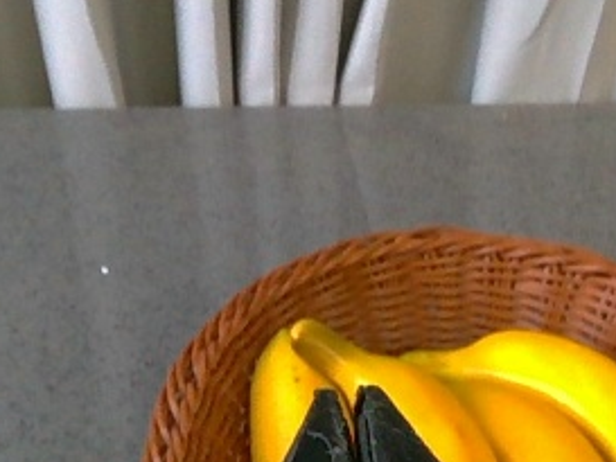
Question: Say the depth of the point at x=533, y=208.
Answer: Around 22.2 inches

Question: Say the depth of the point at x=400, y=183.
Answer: Around 23.3 inches

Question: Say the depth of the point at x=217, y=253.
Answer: Around 20.7 inches

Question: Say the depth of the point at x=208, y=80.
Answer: Around 26.4 inches

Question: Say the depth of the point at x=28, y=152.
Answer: Around 24.7 inches

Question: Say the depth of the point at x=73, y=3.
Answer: Around 24.8 inches

